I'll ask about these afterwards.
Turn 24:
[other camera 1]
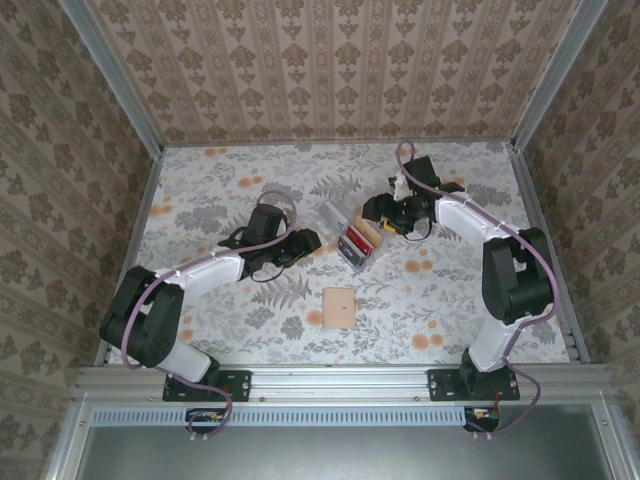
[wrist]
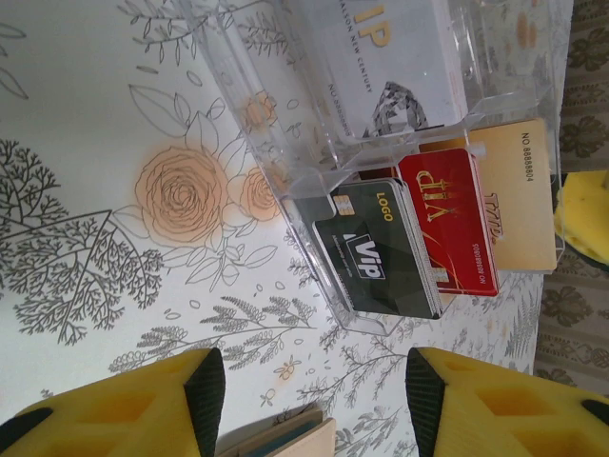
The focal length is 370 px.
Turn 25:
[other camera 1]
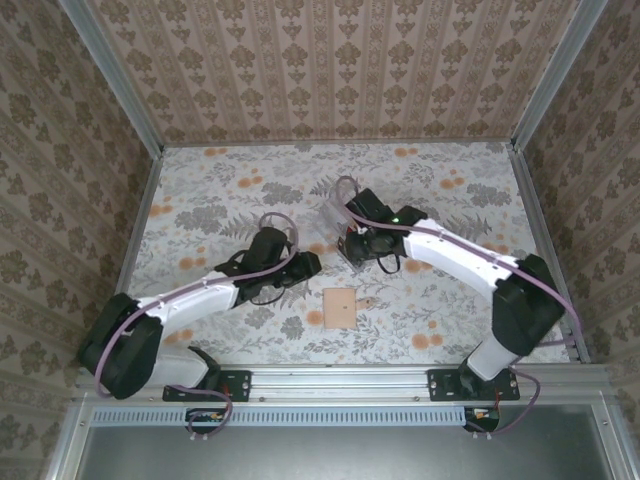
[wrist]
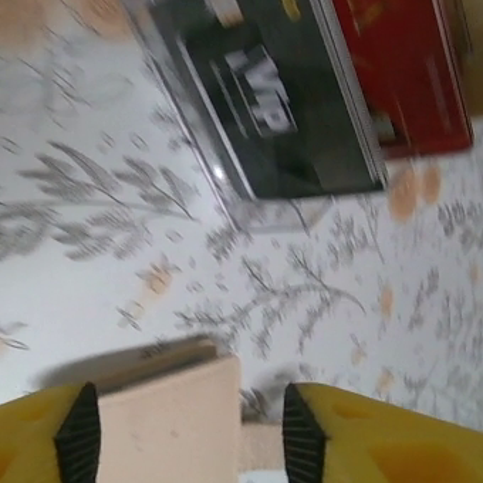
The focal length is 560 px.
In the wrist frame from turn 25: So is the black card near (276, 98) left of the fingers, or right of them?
Right
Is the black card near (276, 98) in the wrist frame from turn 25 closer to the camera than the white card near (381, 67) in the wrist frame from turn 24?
No
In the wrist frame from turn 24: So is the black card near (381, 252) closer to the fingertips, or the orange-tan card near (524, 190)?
The black card
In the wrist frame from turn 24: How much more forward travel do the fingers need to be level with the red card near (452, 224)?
9.6 centimetres
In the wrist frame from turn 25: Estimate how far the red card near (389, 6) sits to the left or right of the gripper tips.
Right: 6.5 centimetres
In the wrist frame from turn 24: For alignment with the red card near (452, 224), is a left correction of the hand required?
No
